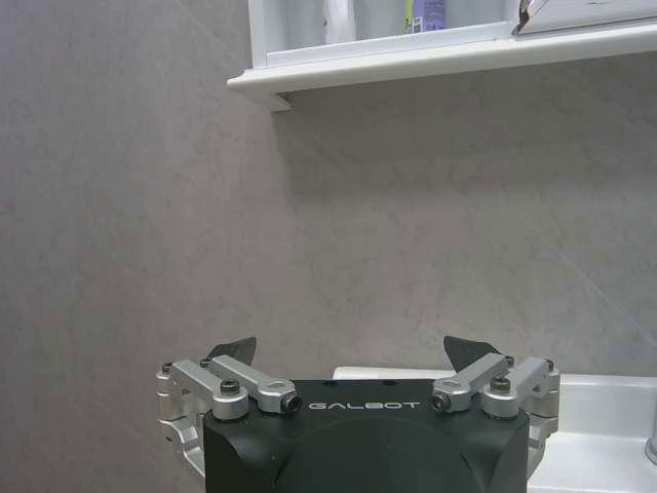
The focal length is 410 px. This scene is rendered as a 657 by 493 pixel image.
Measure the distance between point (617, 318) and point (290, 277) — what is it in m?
0.429

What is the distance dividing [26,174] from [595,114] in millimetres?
845

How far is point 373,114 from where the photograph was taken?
1.735 feet

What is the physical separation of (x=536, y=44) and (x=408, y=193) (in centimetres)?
21.7

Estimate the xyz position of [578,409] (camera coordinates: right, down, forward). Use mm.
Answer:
(310, 197, 501)

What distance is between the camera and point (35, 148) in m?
0.659

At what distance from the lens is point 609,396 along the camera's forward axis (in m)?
0.494

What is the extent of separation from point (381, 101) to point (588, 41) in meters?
0.231

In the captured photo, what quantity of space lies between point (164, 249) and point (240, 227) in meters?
0.135

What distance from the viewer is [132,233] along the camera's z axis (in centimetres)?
63.9

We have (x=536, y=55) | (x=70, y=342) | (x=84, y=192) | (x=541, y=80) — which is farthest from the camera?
(x=70, y=342)

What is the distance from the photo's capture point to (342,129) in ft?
1.774

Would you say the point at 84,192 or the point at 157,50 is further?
the point at 84,192

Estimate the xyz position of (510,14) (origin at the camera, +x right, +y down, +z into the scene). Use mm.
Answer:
(187, -245, 416)

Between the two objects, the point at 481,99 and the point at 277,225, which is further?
the point at 277,225

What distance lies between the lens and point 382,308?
1.854 ft

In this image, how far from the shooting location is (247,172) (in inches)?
22.83

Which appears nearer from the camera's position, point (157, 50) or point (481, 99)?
point (481, 99)

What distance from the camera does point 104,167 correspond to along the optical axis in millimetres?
634

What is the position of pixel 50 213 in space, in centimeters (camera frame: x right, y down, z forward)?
(-46.6, -6.4, 67.0)

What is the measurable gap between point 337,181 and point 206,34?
27.9cm

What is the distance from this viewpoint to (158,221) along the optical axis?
625 millimetres

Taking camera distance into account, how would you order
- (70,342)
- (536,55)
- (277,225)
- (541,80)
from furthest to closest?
(70,342) > (277,225) > (541,80) > (536,55)
